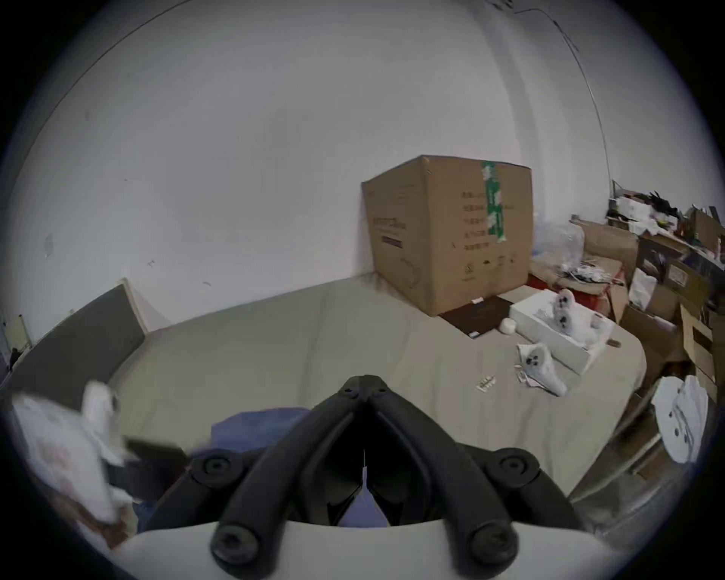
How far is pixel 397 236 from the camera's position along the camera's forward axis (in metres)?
0.80

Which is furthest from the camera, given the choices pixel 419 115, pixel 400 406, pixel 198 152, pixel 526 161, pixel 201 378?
pixel 526 161

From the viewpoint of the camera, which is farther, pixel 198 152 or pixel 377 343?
pixel 198 152

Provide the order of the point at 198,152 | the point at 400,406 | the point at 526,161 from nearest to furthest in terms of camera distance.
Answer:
the point at 400,406 < the point at 198,152 < the point at 526,161

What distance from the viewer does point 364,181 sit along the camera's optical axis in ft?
3.40

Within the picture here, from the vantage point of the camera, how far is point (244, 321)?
83.5cm

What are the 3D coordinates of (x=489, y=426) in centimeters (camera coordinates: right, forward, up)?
(22.2, 28.3, -23.9)

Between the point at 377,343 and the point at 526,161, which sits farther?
the point at 526,161

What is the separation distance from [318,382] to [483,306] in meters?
0.57

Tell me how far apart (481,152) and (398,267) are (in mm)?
1153

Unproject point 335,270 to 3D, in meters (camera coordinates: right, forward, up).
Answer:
(-0.146, 1.154, 0.109)

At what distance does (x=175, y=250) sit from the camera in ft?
2.78

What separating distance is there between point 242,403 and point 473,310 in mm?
723

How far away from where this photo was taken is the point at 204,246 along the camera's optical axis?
35.48 inches

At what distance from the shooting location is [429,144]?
41.30 inches

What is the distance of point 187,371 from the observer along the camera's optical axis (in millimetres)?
532

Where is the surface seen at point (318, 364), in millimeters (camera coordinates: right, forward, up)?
(-114, 526, -193)

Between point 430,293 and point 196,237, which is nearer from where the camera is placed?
point 430,293

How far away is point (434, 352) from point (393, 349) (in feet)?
0.34

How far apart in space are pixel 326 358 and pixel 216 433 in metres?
0.34

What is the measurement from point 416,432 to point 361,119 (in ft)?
4.19

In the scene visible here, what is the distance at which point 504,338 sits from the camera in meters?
0.49

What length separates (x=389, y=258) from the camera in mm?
930
